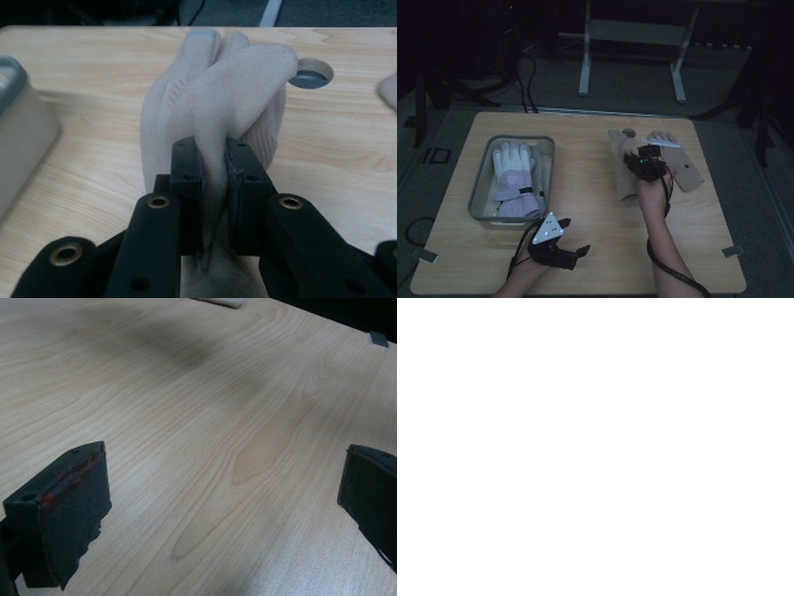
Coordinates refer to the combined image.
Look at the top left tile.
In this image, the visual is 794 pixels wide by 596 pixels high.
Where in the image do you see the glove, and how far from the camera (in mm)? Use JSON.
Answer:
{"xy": [229, 93], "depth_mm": 114}

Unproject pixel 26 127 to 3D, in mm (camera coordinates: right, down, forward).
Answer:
(-169, -21, 254)

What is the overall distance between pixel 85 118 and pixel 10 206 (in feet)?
0.40

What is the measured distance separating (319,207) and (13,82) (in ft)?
0.92

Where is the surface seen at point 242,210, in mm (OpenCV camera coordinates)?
(12, 17, 77)

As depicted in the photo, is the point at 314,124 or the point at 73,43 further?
the point at 73,43

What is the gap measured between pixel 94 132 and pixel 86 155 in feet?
0.10

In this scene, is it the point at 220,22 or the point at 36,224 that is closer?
the point at 36,224

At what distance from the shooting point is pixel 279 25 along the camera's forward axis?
1.36m

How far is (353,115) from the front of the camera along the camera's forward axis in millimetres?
260

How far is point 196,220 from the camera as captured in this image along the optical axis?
79 mm

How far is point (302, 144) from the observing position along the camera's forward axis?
0.821 feet

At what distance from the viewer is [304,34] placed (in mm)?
339

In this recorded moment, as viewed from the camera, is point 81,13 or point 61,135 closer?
point 61,135

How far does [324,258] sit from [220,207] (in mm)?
45

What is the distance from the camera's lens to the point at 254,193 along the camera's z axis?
7.6 cm

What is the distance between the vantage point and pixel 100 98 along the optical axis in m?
0.33

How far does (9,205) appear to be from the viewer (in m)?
0.25
